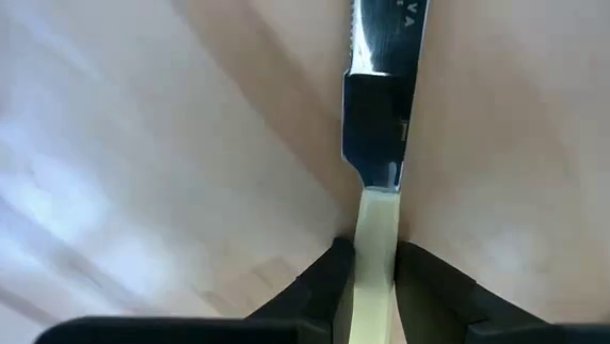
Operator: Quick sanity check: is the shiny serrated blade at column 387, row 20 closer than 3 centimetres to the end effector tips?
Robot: no
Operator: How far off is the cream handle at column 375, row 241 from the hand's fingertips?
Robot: The fingertips are 2.1 centimetres from the cream handle at column 375, row 241.
